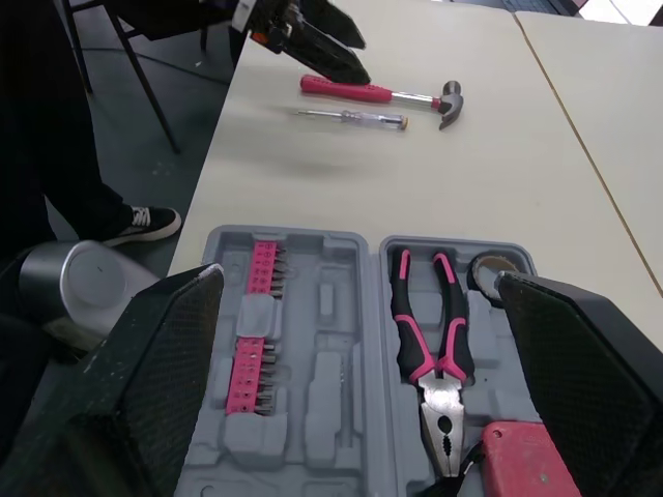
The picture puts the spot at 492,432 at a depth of 232 millimetres.
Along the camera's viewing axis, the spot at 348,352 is 260 millimetres out.
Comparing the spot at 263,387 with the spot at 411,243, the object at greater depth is the spot at 411,243.
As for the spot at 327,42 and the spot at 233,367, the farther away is the spot at 327,42.
